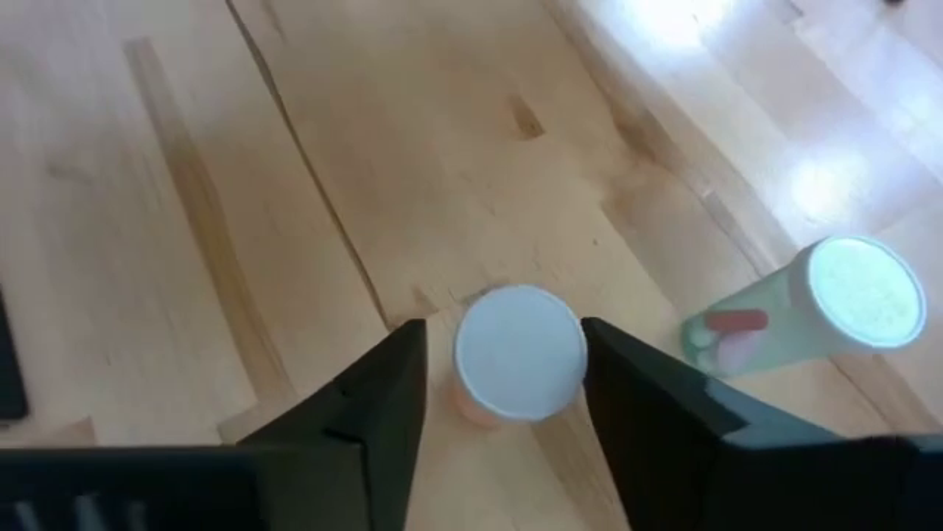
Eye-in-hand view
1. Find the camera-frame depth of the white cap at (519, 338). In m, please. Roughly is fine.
The camera is 0.09 m from the white cap at (519, 338).
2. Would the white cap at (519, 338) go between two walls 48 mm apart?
Yep.
